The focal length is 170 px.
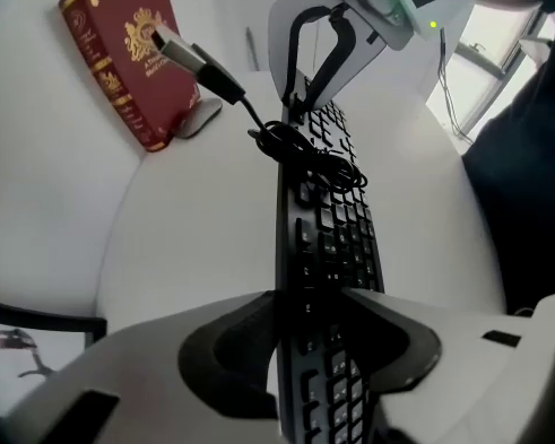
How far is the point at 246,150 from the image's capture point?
24.0 centimetres

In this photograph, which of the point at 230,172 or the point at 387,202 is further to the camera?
the point at 230,172

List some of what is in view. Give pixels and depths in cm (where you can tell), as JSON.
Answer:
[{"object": "keyboard", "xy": [331, 241], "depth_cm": 11.4}, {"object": "coiled cable", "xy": [309, 148]}]

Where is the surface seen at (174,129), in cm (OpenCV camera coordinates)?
(-18.4, -15.6, 25.5)

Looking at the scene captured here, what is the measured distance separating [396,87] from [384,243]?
1.593 feet

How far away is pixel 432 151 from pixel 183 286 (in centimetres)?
44.2

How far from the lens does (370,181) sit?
0.678 feet

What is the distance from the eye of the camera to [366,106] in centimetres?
27.7

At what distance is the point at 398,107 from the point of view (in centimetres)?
28.1

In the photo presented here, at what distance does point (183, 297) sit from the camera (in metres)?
0.169

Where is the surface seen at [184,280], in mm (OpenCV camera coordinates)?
(-101, 64, 175)

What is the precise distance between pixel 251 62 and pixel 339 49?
0.881 meters

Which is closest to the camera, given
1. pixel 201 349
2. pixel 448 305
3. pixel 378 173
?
pixel 201 349

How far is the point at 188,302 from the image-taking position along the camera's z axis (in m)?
0.166

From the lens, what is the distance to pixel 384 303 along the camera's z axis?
0.217 feet

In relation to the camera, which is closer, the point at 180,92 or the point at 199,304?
the point at 199,304

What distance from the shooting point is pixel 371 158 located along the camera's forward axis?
0.729 ft

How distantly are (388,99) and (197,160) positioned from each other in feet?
1.427
